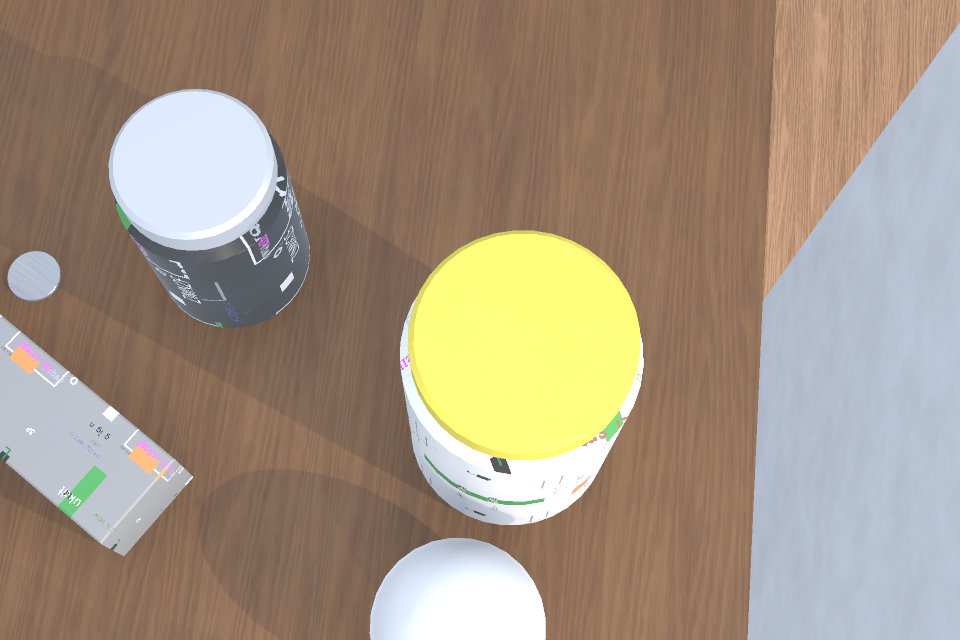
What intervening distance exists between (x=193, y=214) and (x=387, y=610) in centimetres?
16.0

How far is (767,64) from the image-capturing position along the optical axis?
61.1 cm

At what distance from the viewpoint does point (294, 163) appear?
0.593 m

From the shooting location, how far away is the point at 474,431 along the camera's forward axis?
418 mm

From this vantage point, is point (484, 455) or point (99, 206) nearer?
point (484, 455)

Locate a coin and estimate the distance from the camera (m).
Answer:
(34, 276), 0.573 m

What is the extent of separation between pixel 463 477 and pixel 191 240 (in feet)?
0.422

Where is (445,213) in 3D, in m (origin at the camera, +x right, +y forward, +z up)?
(-0.015, 0.587, 0.047)

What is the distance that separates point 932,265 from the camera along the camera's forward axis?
0.862 metres

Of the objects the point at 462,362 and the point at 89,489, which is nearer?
the point at 462,362

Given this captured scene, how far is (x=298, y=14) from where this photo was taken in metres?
0.615

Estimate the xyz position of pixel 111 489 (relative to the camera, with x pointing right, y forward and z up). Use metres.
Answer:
(-0.143, 0.509, -0.066)

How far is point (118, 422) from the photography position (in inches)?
20.35

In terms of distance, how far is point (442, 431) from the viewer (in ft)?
1.427

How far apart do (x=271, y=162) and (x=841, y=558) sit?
26.57 inches

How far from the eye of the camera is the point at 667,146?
59.8 cm

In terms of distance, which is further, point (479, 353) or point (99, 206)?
point (99, 206)

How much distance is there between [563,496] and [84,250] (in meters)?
0.241
